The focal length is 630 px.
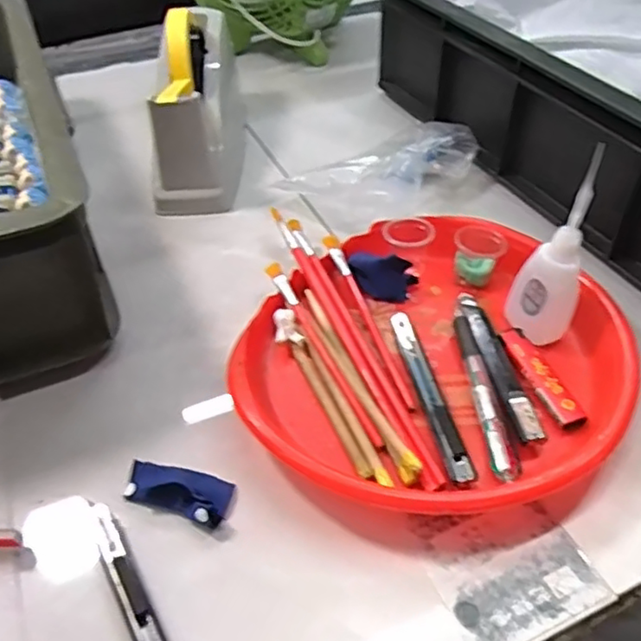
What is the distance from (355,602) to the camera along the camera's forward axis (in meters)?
0.32

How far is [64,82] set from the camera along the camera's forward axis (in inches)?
27.35

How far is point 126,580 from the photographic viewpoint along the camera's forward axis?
326 millimetres

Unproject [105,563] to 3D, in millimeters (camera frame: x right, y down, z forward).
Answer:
(-114, 129, 332)

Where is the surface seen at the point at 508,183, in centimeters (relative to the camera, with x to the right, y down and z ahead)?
(17.1, -12.5, 57.9)

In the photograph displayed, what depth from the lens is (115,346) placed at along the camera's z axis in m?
0.45

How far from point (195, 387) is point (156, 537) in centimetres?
11.0

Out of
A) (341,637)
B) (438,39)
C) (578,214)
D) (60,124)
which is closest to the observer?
(341,637)

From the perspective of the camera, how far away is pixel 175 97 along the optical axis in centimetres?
51.2

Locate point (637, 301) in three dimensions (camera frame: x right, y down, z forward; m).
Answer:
(0.231, -0.014, 0.459)

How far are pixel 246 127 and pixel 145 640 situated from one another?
0.51 meters

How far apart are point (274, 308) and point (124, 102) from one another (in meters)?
0.43

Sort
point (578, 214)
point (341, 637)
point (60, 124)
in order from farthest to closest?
point (60, 124) > point (578, 214) > point (341, 637)

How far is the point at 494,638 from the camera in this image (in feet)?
0.99

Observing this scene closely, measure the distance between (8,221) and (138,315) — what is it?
0.490 feet

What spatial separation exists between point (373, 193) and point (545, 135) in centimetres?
16.5

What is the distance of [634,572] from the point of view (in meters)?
0.32

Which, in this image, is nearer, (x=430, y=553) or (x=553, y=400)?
(x=430, y=553)

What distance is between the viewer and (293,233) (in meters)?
0.50

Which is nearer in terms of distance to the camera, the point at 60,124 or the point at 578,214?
the point at 578,214

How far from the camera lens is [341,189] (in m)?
0.54

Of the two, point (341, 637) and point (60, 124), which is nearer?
point (341, 637)

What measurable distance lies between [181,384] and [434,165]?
1.014 feet
